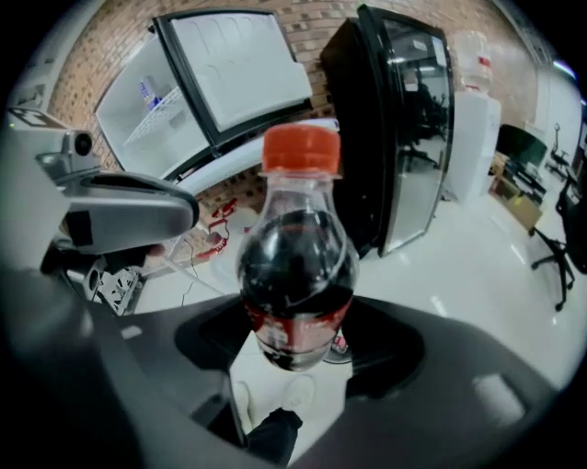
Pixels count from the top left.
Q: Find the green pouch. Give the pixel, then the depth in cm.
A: can't see any green pouch
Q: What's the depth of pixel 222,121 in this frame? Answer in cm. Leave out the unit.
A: 25.1
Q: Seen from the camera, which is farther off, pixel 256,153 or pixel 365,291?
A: pixel 365,291
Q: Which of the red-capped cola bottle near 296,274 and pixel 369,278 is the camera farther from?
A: pixel 369,278
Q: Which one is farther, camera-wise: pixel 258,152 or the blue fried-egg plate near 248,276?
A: not in this picture
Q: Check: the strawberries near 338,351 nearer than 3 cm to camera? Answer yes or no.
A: not in this picture
